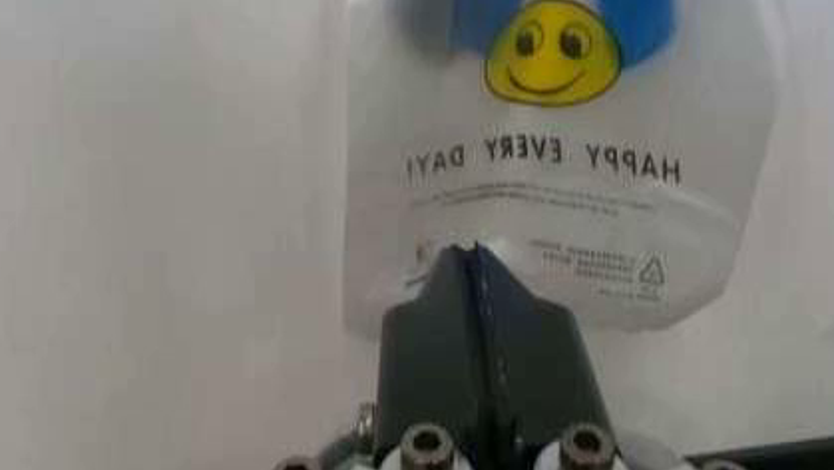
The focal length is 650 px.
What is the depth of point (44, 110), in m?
0.433
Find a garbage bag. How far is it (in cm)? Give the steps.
Location: (554, 62)
Edge pixels: (348, 68), (783, 64)
Apparent size = sqrt((783 - 348)^2 + (68 - 64)^2) = 435 px
Physical size: about 29.1 cm
Depth = focal length * physical size / apparent size = 650 * 29.1 / 435 = 43.5 cm
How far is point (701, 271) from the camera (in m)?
0.497
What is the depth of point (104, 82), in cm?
43.2
